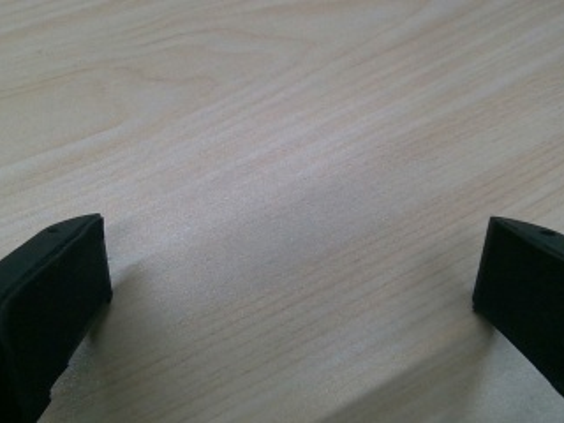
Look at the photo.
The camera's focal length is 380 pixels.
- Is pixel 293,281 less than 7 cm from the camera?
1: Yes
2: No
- 2
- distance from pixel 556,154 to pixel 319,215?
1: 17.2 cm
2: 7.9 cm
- 2
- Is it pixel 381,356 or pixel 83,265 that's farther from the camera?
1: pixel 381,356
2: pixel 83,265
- 1
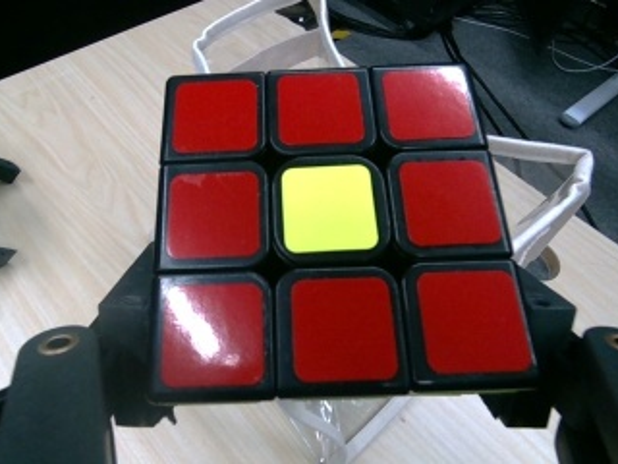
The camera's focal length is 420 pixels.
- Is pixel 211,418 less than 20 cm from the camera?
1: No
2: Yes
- 1
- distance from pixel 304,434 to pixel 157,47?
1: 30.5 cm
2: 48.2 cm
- 2
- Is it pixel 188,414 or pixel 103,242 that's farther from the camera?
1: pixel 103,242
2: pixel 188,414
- 1
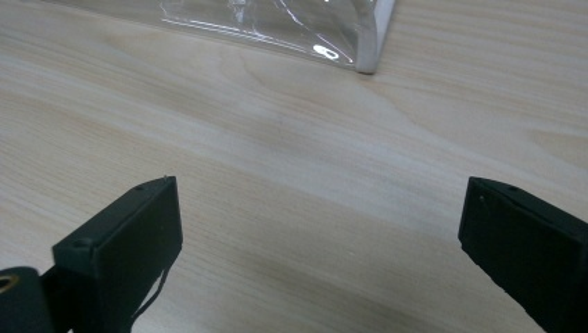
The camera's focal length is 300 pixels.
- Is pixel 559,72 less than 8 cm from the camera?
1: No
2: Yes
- 1
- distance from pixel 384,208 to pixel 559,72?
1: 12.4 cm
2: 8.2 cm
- 1
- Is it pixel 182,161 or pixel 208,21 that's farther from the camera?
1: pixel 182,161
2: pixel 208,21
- 2
